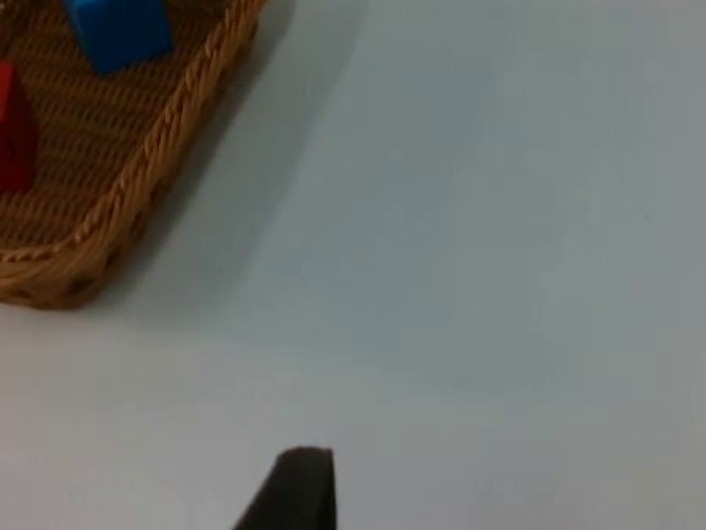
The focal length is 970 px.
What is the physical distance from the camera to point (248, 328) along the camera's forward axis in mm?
476

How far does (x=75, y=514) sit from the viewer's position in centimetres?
41.9

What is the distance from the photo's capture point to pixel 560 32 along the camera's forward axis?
0.61 m

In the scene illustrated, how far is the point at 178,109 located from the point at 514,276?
190 mm

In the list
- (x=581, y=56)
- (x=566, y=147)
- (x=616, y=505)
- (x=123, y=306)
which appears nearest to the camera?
(x=616, y=505)

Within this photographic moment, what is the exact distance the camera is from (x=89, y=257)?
1.421 ft

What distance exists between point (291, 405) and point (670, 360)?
0.18 m

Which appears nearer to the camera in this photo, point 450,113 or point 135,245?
point 135,245

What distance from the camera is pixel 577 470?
1.381ft

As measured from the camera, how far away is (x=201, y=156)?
0.56 m

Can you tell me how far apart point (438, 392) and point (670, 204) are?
0.17 metres

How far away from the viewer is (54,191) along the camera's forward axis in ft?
1.72

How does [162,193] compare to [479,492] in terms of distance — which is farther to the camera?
[162,193]

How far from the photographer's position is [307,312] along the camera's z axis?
481mm

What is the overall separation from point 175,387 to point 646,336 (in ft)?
0.74

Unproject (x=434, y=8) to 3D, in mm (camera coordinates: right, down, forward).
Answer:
(54, -168, 634)

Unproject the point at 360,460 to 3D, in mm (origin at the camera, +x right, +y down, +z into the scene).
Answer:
(3, 86, 428)

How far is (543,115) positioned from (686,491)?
241mm

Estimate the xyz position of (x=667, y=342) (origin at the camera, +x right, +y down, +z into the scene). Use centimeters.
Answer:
(14.9, 3.7, 46.0)

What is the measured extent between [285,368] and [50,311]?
0.408ft

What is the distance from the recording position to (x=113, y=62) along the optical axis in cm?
58.1

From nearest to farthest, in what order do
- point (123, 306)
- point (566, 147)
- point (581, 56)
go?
point (123, 306) → point (566, 147) → point (581, 56)
